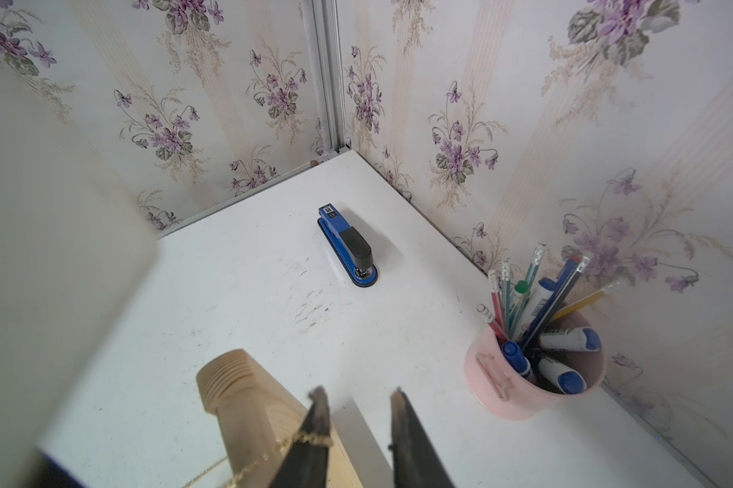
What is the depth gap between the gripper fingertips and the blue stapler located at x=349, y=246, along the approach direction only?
About 30.5 centimeters along the axis.
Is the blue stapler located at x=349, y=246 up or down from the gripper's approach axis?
Move down.
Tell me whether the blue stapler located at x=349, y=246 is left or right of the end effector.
My answer: left.
